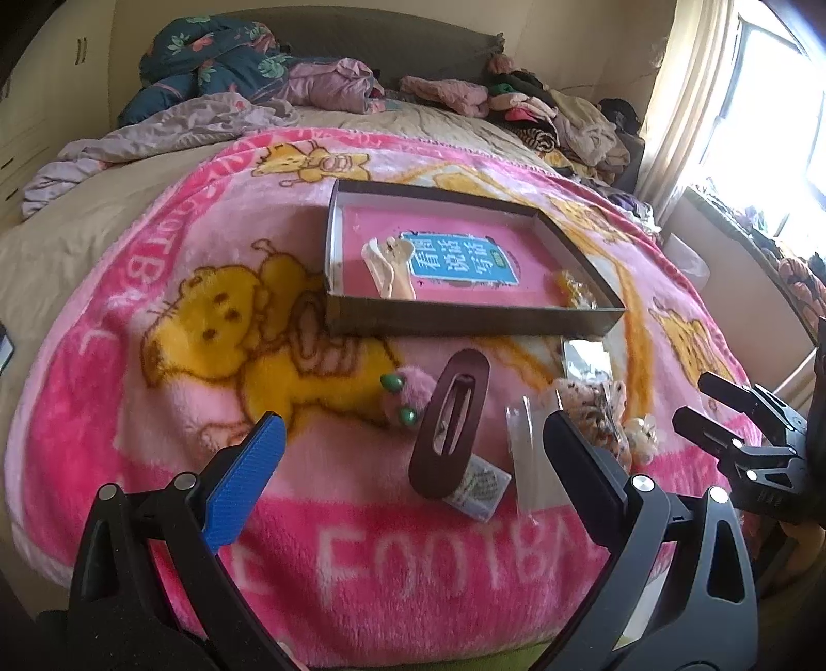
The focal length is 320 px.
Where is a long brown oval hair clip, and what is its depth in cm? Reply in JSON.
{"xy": [440, 457], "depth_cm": 16.8}
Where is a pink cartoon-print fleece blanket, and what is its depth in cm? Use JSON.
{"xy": [193, 329], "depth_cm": 20.5}
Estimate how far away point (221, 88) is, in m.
0.717
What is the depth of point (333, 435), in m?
0.188
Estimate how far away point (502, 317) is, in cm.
25.0
